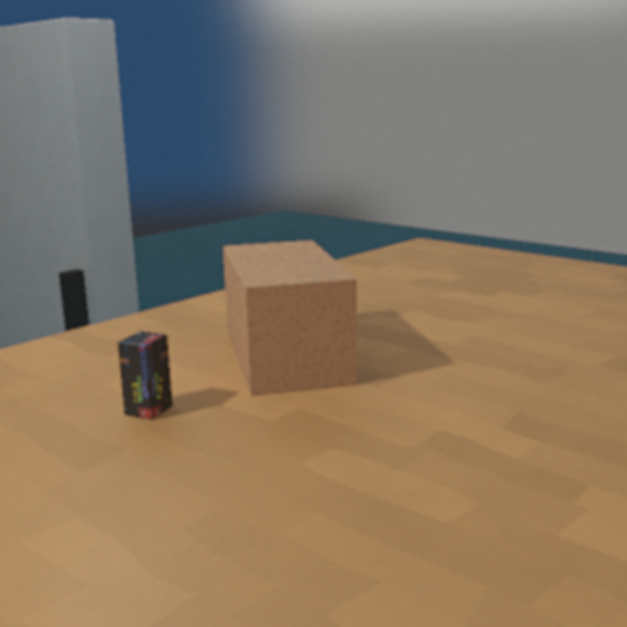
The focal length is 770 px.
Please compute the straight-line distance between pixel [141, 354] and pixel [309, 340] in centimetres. 12.8 cm
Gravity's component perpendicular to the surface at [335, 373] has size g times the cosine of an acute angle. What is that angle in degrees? 90°
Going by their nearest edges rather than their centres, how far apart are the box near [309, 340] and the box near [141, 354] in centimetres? 5.9 cm
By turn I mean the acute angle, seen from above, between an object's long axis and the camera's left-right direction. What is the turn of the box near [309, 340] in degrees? 77°
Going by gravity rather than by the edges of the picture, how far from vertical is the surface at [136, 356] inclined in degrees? 0°
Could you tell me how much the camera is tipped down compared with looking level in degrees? 17°
